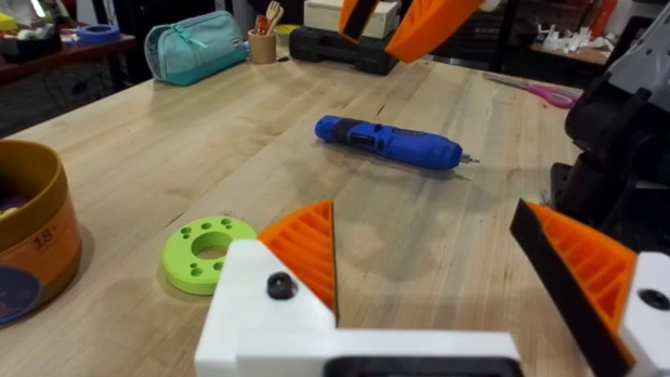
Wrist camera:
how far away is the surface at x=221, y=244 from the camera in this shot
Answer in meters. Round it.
About 0.38 meters.
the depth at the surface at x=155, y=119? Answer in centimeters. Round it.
About 60 centimeters.
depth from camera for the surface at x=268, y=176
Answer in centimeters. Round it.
About 50 centimeters.
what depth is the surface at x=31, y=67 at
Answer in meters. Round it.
About 1.00 meters.
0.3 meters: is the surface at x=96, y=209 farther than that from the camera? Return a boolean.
True
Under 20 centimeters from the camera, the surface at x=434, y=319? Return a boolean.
False
